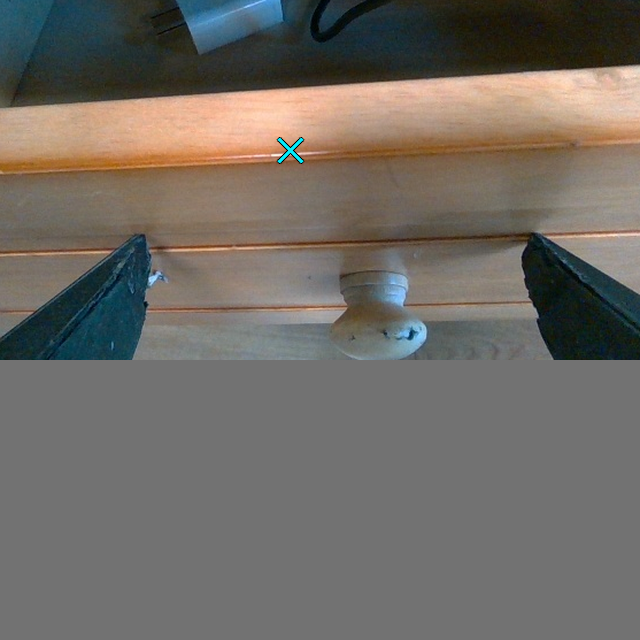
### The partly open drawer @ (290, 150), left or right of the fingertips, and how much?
Left by 0.8 cm

